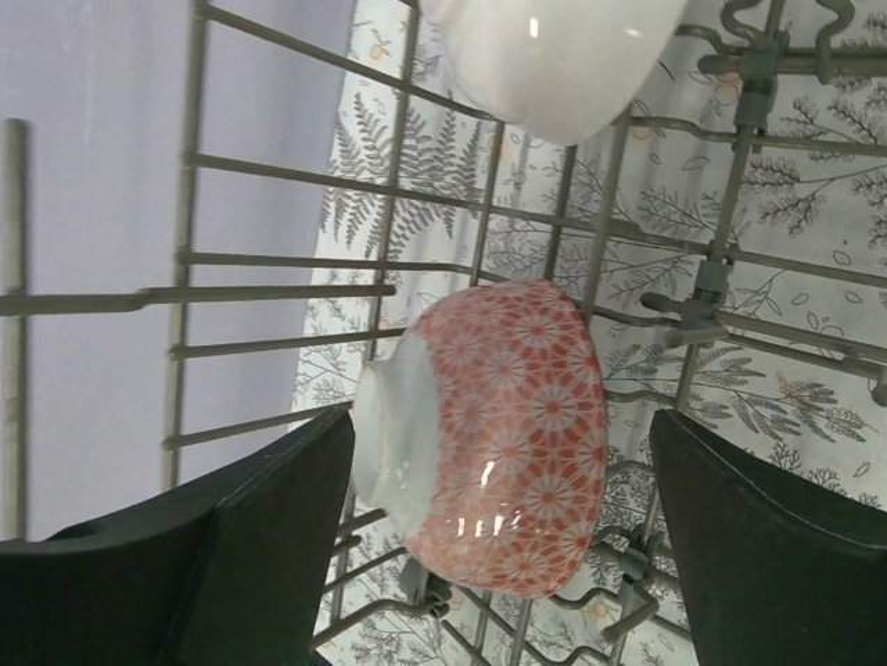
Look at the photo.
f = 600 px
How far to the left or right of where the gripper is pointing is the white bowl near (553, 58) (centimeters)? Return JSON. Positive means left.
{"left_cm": -1.4}
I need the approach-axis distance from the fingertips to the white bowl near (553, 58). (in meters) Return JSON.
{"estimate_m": 0.092}
